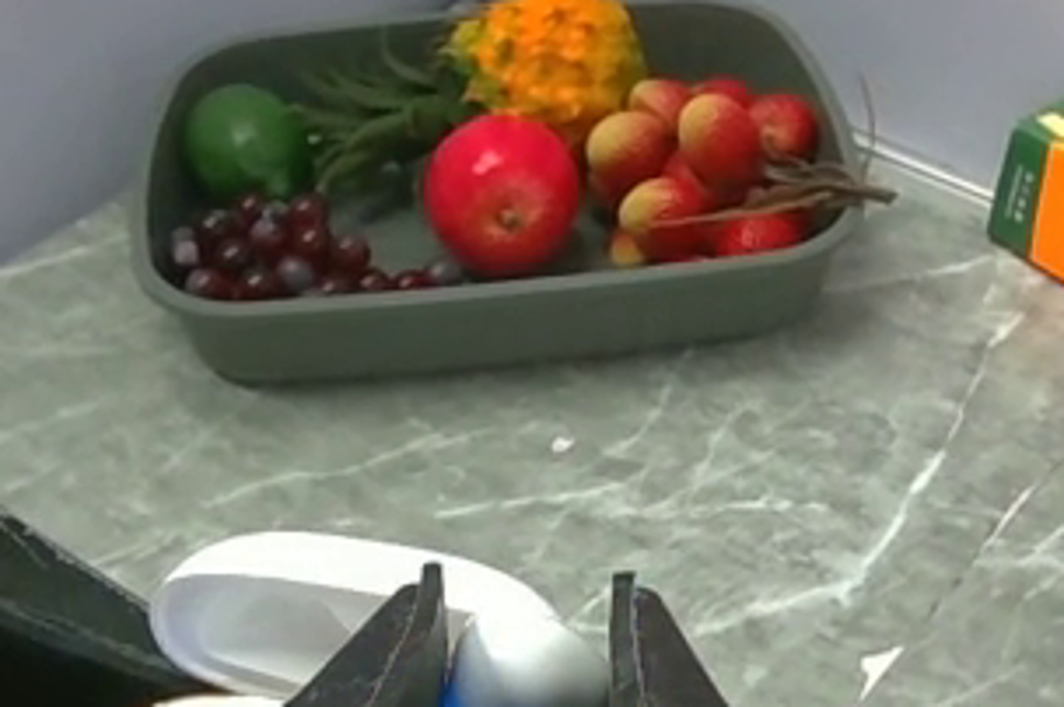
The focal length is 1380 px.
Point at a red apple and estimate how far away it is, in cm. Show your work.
Position in the image: (498, 176)
Edges: (425, 196), (579, 196)
Size in the image = 579 - 425 = 154 px
True size: about 7.6 cm
Distance from the camera = focal length * true size / size in the image = 1380 * 7.6 / 154 = 68.1 cm
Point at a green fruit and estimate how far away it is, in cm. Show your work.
Position in the image: (243, 127)
Edges: (183, 148), (301, 135)
Size in the image = sqrt((301 - 183)^2 + (148 - 135)^2) = 119 px
True size: about 6.3 cm
Distance from the camera = focal length * true size / size in the image = 1380 * 6.3 / 119 = 73.1 cm
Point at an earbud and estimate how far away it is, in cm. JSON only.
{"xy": [530, 677], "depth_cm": 14.1}
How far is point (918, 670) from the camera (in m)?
0.54
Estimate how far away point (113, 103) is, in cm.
79.6
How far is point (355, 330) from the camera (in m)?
0.62
